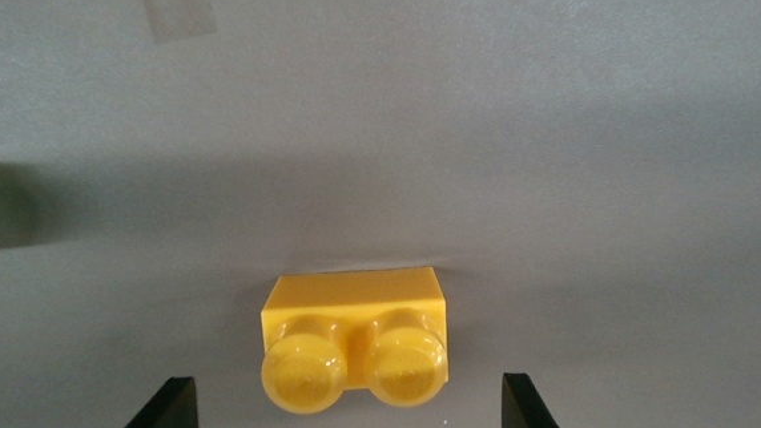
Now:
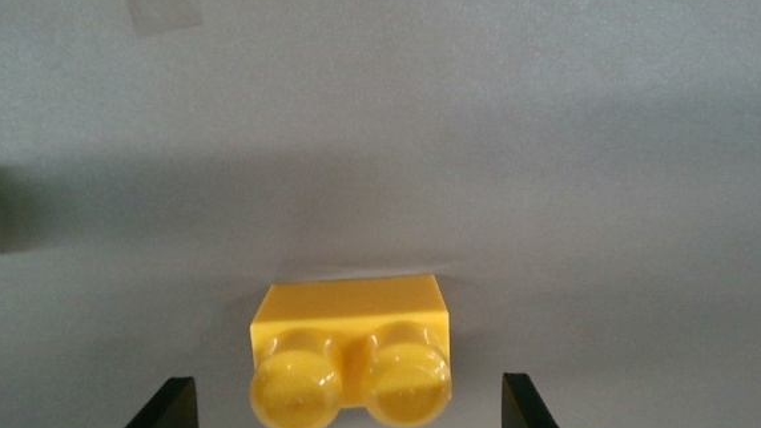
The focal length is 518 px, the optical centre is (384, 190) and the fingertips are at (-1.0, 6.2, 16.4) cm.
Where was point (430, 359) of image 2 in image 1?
[428, 343]
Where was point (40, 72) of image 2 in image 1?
[64, 76]
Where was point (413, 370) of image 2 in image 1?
[412, 352]
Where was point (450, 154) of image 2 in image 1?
[447, 154]
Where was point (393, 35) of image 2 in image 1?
[394, 42]
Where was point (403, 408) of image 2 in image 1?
[403, 388]
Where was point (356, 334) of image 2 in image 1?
[359, 320]
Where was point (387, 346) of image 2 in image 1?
[388, 330]
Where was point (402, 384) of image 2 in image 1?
[402, 366]
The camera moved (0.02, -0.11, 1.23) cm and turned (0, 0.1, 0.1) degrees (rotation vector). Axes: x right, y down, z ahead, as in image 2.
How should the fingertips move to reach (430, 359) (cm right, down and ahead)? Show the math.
In image 1: (428, 343)
Lens distortion: small
Corrected for the turn = (428, 343) rotated by (0, -0.1, -0.1) degrees = (427, 343)
Shift in y = 343 − 359 = -16 px
Pixels from centre = 343 − 190 = 153 px
Depth = (focal length × move down − pixels from centre × move ahead) ÷ shift = (518 × (-0.11) − 153 × 1.23) ÷ (-16) = (-56.98 − 188.19) ÷ (-16) = -245.17 ÷ (-16) = 15.3 cm
Right of the camera = (x − centre x) × depth ÷ focal length = (430 − 384) × 15.3 ÷ 518 = 1.4 cm
Down from the camera = (y − centre y) × depth ÷ focal length = (359 − 190) × 15.3 ÷ 518 = 5.0 cm
From the fingertips = (right, down, depth) − fingertips = (1.4, 5.0, 15.3) − (-1.0, 6.2, 16.4) = (2.4, -1.2, -1.1) cm
Between the fingers? maybe
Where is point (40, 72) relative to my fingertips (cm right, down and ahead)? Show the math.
In image 1: (64, 76)
Lens distortion: small
Corrected for the turn = (64, 76) rotated by (0, -0.1, -0.1) degrees = (63, 76)
Shift in x = 63 − 40 = 23 px
Pixels from centre = 63 − 384 = -321 px
Depth = (focal length × move right − pixels from centre × move ahead) ÷ shift = (518 × 0.02 − (-321) × 1.23) ÷ 23 = (10.36 − (-394.83)) ÷ 23 = 405.19 ÷ 23 = 17.6 cm
Right of the camera ≈ -11.9 cm
Down from the camera ≈ -4.1 cm
From the fingertips = (right, down, depth) − fingertips = (-11.9, -4.1, 17.6) − (-1.0, 6.2, 16.4) = (-10.9, -10.3, 1.2) cm
Between the fingers? no
